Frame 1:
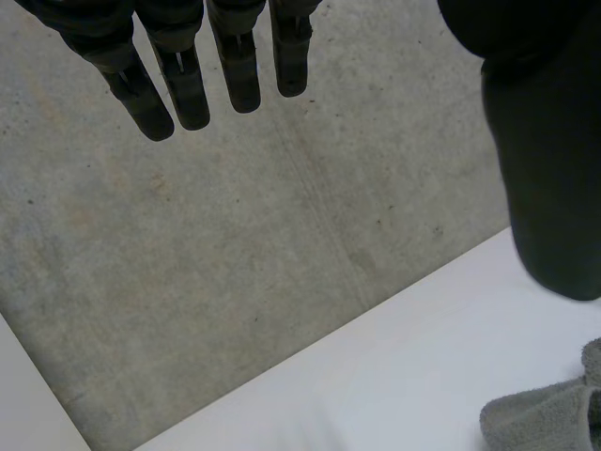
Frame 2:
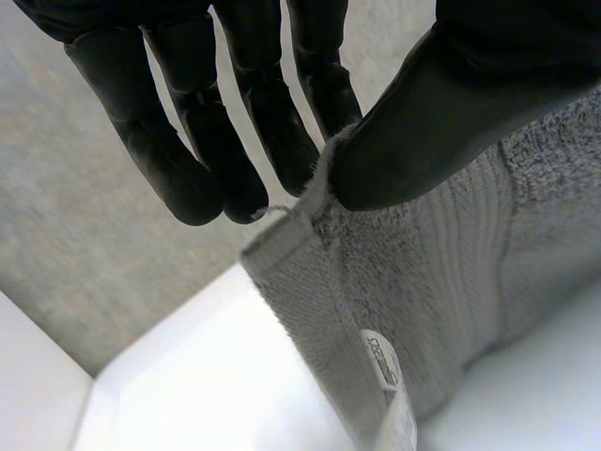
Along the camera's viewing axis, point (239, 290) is 23.7 inches out.
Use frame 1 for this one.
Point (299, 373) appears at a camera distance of 25.6 inches.
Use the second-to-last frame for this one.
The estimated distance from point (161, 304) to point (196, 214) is 6.8 inches.
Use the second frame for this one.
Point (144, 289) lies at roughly 26.7 inches from the camera.
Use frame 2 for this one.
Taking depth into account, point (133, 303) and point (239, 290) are 8.7 inches apart.
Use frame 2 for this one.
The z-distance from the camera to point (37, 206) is 23.8 inches.
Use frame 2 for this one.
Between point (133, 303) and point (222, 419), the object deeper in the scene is point (133, 303).
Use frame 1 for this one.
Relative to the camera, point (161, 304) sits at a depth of 26.0 inches.
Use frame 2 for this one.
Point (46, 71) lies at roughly 23.1 inches from the camera.
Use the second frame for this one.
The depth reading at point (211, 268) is 28.3 inches.
